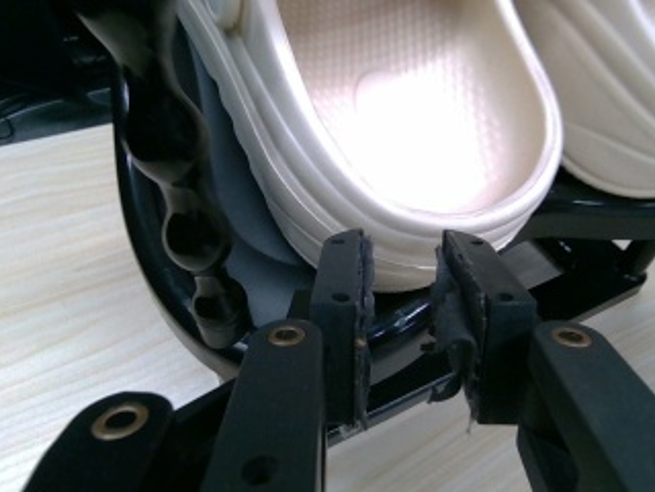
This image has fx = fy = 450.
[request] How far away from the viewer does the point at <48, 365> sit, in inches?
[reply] 10.1 in
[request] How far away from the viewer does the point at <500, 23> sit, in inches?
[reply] 6.7 in
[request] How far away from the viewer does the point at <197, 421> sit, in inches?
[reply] 2.6 in
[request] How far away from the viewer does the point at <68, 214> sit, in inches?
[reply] 13.5 in
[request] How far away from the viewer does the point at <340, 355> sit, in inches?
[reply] 3.1 in
